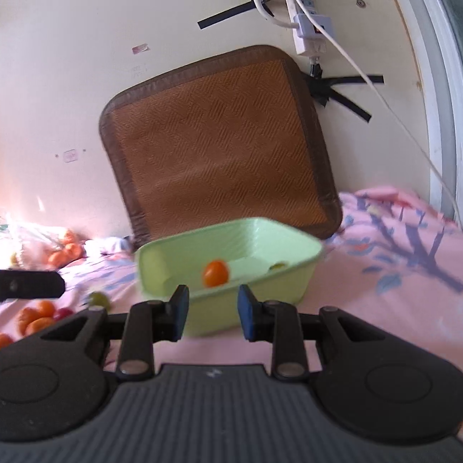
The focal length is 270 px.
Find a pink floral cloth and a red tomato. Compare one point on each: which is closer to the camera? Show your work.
Pink floral cloth: at (399, 266), depth ~ 24.5 cm
Red tomato: at (217, 274), depth ~ 28.1 cm
Compare the depths: 24.5 < 28.1
Closer to the camera: pink floral cloth
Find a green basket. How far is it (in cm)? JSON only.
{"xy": [252, 245], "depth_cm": 34.9}
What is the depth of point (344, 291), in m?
0.234
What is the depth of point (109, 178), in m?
0.492
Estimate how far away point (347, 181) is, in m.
0.439
